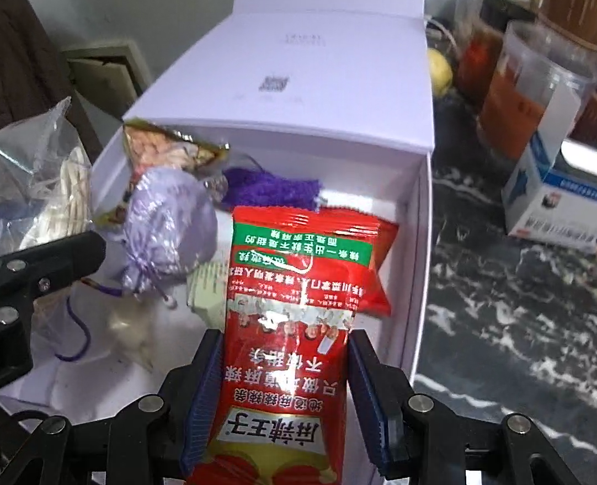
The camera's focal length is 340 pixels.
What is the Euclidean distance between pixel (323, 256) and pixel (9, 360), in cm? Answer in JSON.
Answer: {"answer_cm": 11}
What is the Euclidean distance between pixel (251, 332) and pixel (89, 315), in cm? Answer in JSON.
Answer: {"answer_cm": 16}
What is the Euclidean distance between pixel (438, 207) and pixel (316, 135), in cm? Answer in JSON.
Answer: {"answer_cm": 11}
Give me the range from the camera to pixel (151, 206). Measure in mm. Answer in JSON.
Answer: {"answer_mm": 170}
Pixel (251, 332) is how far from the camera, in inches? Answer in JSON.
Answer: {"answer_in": 4}
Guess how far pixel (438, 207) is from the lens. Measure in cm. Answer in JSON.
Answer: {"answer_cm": 23}
